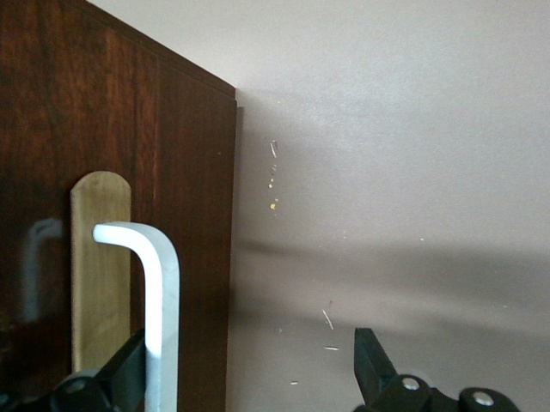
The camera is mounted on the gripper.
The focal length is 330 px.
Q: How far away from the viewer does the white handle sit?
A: 0.131 m.
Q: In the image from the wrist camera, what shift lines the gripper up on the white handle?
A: 0.040 m left, 0.051 m up.
